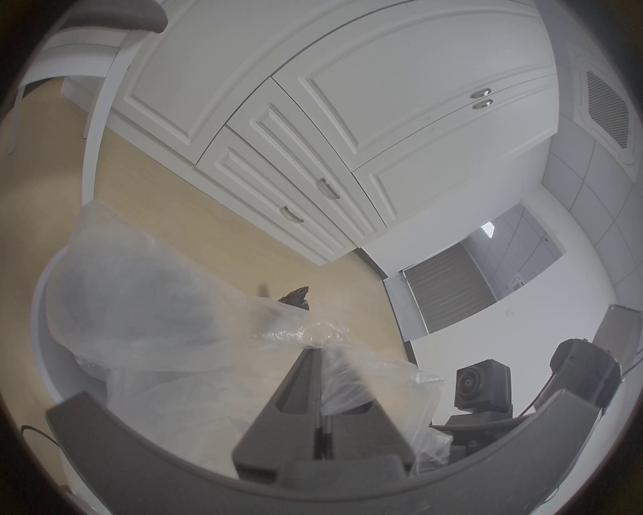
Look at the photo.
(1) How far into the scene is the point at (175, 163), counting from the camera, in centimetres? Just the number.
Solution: 43.3
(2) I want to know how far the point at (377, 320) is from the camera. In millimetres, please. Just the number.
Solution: 1469
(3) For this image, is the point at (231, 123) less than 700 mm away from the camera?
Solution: yes
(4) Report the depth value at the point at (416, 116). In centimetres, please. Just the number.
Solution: 42.7
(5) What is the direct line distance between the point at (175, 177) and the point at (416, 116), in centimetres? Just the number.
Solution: 84.5
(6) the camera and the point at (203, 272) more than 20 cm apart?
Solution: yes
